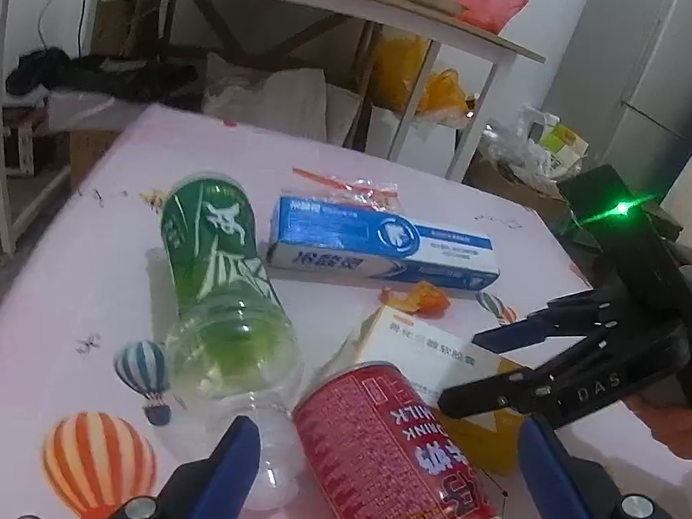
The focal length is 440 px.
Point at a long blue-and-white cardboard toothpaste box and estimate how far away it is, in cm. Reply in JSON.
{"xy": [318, 236], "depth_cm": 32.6}
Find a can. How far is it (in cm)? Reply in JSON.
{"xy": [406, 496], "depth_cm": 15.2}
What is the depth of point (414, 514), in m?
0.15
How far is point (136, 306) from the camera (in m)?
0.26
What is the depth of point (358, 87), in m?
1.40
